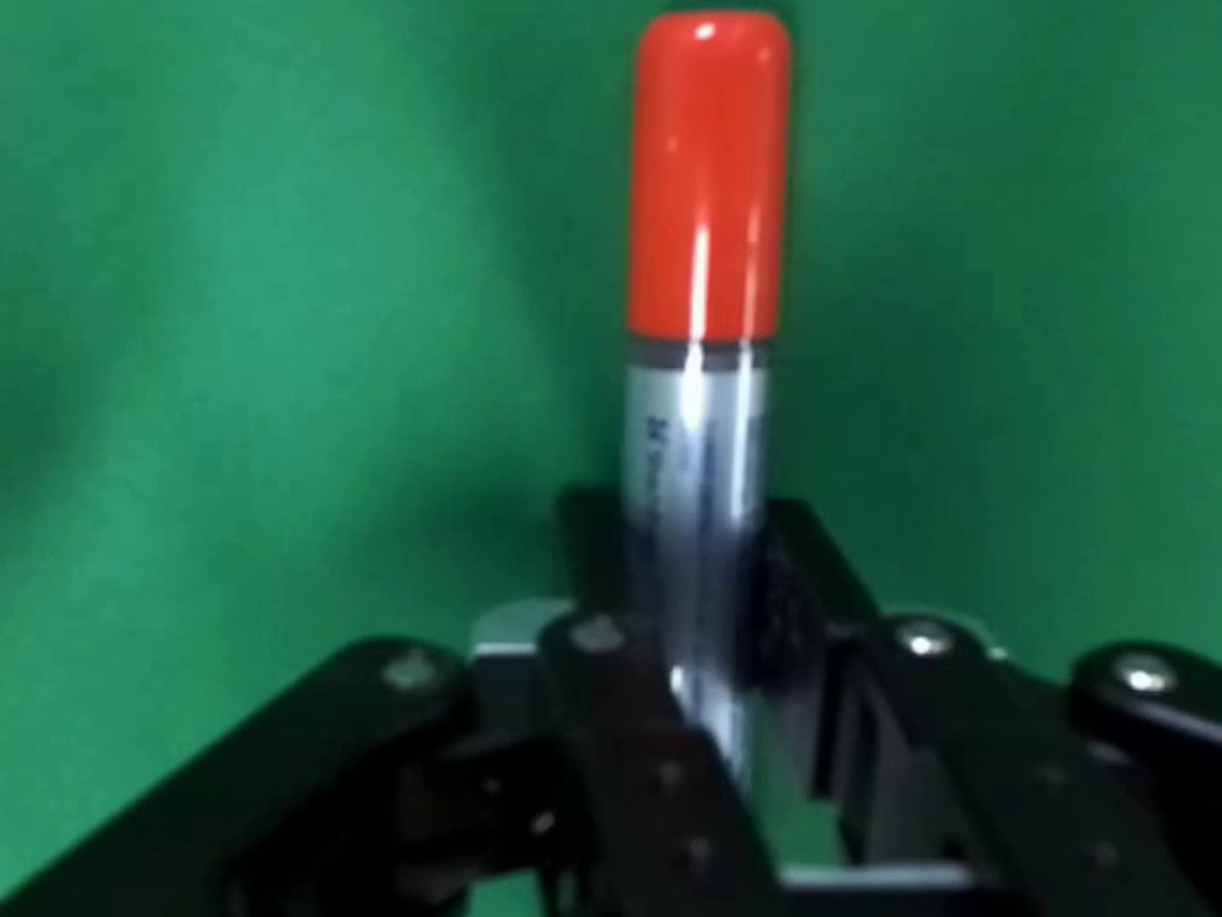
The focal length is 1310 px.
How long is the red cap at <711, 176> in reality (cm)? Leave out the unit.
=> 3.7
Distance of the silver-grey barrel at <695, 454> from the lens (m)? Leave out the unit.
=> 0.155
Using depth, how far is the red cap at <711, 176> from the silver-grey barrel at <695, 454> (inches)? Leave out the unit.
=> 1.3
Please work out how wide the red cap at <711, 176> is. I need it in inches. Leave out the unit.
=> 0.7
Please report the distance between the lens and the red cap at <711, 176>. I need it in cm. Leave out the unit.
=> 14.9
